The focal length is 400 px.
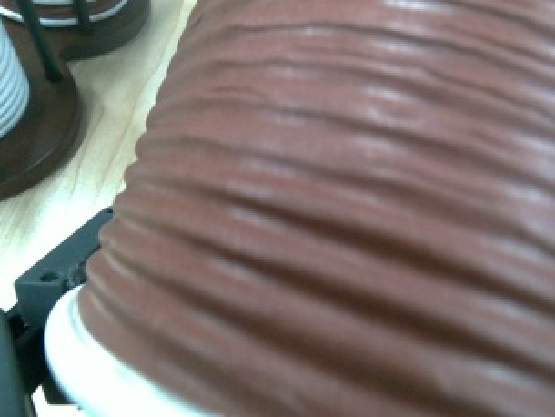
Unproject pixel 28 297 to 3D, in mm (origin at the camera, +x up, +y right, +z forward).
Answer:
(-15, -41, 66)

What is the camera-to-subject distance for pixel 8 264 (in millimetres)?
177

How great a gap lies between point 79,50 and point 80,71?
1.2cm

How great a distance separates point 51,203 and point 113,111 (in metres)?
0.062

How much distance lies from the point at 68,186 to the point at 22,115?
1.62 inches

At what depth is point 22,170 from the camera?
187 mm

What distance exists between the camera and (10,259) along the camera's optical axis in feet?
0.584

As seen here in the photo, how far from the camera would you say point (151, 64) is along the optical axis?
0.806ft

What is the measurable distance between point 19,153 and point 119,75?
0.250 feet

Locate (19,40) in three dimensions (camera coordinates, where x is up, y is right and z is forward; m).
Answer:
(0.090, -0.138, 0.216)

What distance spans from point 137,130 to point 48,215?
6.4 centimetres

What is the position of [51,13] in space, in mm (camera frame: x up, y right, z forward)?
(105, -121, 217)

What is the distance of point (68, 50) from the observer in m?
0.226

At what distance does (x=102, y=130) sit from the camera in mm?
218

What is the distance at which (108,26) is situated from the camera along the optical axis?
234 millimetres

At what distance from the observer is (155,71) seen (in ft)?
0.798

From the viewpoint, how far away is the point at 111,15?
0.768 ft
